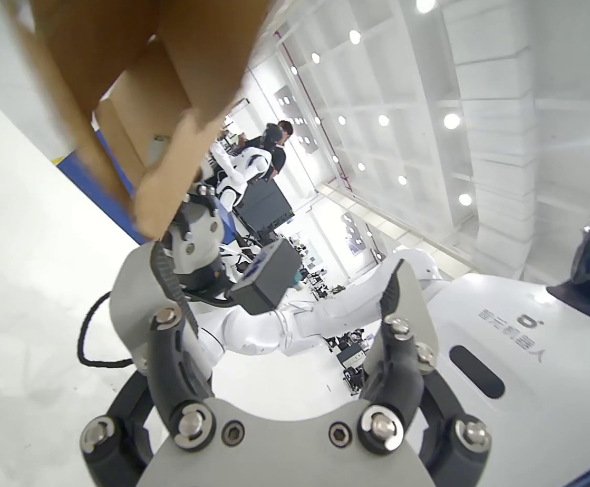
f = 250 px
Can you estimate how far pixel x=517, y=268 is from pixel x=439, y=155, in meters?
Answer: about 2.985 m
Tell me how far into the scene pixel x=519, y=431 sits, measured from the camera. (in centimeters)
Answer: about 21.8 cm
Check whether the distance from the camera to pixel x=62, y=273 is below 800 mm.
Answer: yes
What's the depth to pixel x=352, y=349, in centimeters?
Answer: about 651.6 cm
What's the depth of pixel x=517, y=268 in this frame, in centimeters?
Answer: about 541.7 cm
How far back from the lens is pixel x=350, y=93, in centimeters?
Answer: about 624.7 cm
